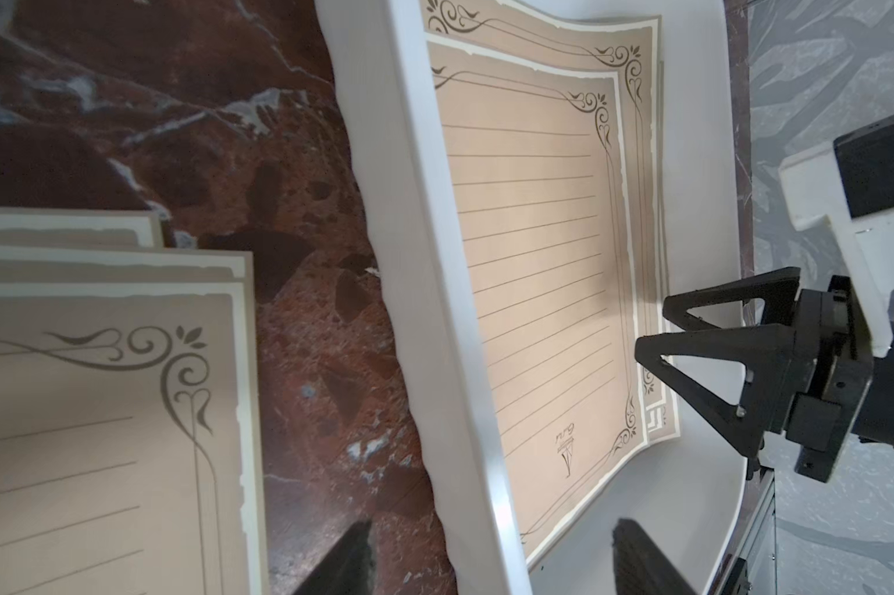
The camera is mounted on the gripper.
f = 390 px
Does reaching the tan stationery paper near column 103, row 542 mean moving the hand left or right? left
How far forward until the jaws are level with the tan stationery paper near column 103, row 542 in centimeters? 0.6 centimeters
